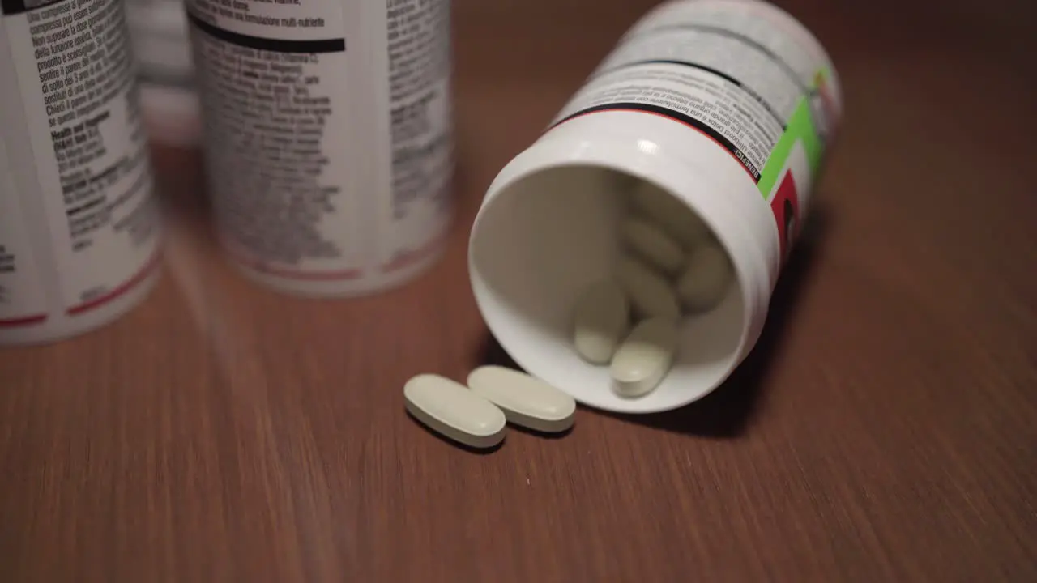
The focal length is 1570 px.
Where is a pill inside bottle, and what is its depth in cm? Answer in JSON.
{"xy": [600, 321], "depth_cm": 26.8}
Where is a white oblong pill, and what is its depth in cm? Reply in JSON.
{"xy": [524, 398], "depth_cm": 25.6}
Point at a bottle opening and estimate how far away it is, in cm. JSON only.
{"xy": [560, 266], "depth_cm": 27.7}
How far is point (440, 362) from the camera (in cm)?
27.2
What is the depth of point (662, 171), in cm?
23.4
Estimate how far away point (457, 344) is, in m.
0.276
